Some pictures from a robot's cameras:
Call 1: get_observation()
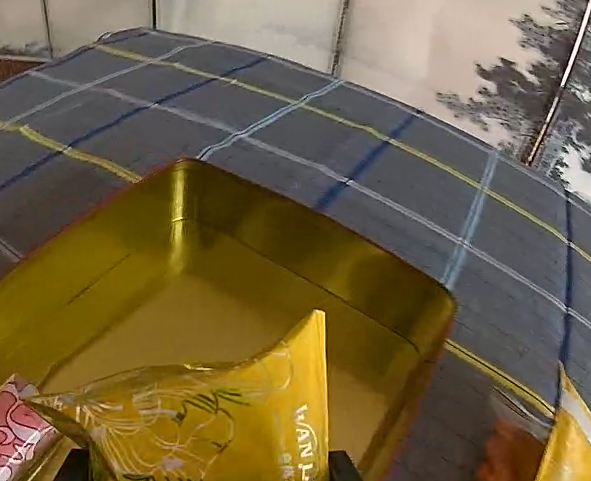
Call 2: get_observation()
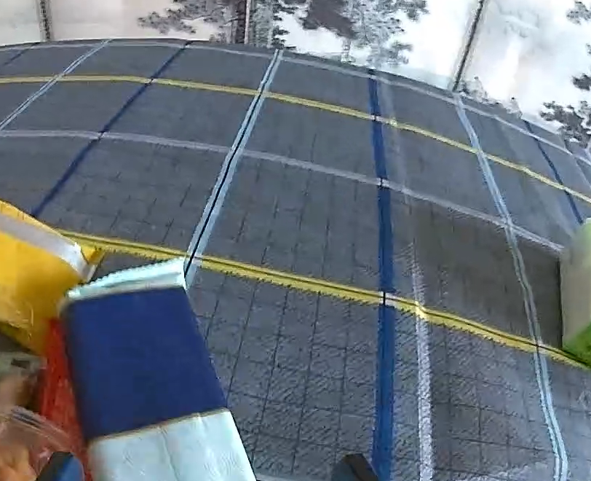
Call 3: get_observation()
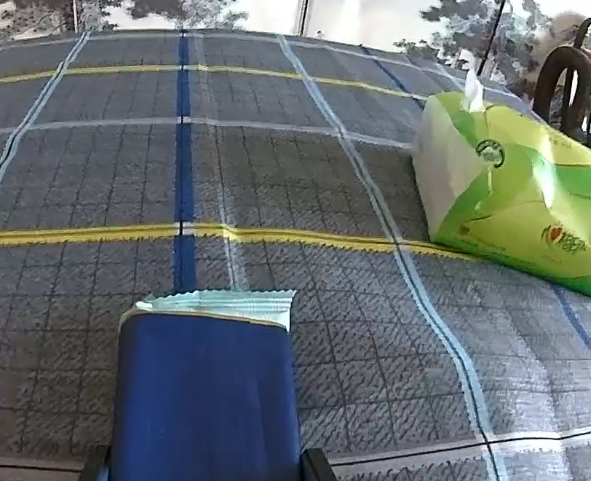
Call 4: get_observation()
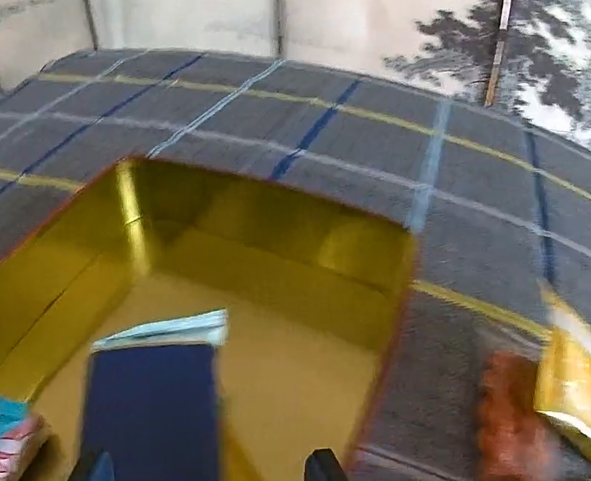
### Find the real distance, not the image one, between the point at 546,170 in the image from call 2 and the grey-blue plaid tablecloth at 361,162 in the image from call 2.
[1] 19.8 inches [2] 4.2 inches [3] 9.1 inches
3

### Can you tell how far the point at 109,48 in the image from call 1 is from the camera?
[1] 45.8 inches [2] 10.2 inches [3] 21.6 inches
3

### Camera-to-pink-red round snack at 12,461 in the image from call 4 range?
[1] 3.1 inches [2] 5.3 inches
2

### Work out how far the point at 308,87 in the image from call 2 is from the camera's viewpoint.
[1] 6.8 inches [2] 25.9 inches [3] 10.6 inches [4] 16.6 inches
4

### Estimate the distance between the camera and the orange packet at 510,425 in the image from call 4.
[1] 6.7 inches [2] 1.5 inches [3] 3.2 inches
1

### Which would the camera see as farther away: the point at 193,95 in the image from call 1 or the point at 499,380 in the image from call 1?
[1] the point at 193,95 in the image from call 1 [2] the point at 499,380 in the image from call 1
1

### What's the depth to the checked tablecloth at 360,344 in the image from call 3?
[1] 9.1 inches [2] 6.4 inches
2

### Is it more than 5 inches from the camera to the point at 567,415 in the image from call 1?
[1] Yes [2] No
1

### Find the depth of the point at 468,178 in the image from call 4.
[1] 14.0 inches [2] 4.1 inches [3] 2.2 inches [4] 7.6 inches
1

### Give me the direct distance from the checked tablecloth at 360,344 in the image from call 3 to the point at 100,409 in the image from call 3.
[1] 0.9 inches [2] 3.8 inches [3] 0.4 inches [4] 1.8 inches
2

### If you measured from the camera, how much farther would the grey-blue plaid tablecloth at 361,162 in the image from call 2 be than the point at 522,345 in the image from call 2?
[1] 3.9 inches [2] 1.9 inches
1

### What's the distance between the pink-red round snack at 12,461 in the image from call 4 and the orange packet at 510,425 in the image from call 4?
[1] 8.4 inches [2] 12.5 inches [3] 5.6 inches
1

